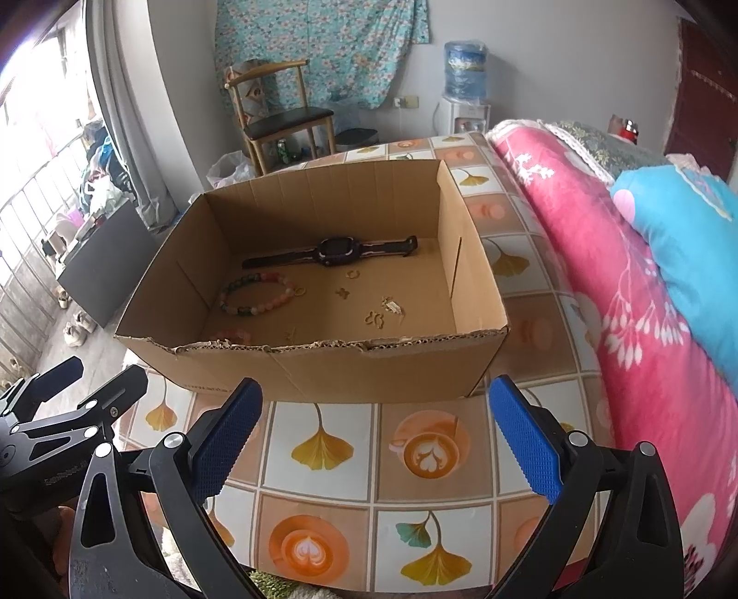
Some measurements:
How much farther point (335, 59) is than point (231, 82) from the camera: 32.7cm.
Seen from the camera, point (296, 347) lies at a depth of 15.3cm.
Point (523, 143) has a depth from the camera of 49.5cm.
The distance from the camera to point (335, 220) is 33.6cm.
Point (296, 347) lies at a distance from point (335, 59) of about 189.2cm.
